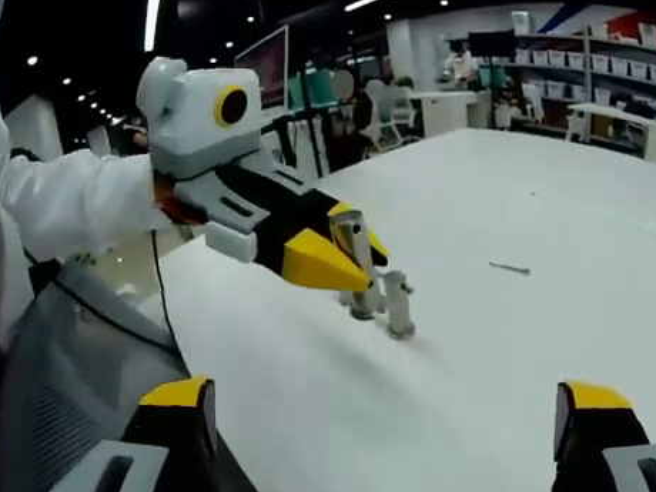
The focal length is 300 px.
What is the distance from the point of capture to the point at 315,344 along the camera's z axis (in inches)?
11.11

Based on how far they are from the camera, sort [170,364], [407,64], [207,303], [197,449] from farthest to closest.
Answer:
[407,64] > [207,303] > [170,364] > [197,449]

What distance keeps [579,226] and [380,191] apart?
0.38 meters

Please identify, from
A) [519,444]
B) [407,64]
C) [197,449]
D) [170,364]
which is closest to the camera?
[197,449]

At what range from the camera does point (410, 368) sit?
23.2cm

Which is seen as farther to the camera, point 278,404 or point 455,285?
point 455,285

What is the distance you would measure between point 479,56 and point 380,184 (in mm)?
3786

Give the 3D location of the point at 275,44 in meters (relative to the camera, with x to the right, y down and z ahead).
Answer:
(-0.162, -0.548, 0.693)

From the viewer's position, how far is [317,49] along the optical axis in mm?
1840

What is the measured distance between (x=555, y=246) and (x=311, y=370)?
13.30 inches

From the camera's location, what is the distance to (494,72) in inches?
117.80

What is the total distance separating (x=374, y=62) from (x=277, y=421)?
6.08 m

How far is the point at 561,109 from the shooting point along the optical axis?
3.46 metres

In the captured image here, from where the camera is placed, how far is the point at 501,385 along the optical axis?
189mm

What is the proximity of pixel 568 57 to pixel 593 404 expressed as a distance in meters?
5.59

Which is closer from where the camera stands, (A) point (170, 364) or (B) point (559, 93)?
(A) point (170, 364)

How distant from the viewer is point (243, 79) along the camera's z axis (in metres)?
0.17

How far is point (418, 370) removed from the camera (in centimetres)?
22.7

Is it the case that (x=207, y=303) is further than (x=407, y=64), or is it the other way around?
(x=407, y=64)

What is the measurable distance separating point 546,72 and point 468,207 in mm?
5279

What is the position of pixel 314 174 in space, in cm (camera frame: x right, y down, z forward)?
(-11.0, -54.4, 227.7)

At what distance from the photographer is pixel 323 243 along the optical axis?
162mm

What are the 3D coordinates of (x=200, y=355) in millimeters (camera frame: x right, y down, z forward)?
(-144, 118, 297)
